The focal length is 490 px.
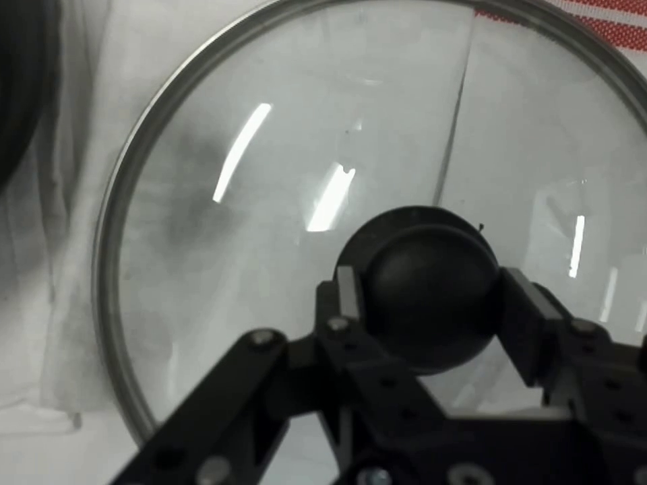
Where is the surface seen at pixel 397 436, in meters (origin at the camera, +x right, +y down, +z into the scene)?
(0.012, 0.033, 0.083)

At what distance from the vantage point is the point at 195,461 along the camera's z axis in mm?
83

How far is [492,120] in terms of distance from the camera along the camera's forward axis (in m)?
0.203

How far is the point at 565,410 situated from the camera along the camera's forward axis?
0.338ft

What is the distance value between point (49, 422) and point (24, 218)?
0.085 m

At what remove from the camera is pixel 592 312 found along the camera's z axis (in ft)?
0.671

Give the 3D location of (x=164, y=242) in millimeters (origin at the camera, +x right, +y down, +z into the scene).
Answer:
(-65, 0, 205)

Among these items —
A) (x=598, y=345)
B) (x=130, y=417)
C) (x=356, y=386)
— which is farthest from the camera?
(x=130, y=417)

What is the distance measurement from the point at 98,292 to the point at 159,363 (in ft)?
0.124

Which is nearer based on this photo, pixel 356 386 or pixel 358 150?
pixel 356 386

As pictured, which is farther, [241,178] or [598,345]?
[241,178]

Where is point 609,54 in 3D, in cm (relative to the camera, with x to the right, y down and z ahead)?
(11.7, -7.7, 19.9)

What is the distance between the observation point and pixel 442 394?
205 millimetres

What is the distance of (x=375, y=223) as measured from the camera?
0.564 feet

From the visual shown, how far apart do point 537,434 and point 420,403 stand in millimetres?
23

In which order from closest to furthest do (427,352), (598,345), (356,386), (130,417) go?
(356,386), (598,345), (427,352), (130,417)

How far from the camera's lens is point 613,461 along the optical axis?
74 mm

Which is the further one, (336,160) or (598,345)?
(336,160)

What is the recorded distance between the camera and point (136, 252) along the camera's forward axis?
205mm

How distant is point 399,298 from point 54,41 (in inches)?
6.58

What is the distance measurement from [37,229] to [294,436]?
0.448 ft

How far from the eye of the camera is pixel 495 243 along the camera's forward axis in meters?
0.204

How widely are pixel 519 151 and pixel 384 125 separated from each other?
5.7cm
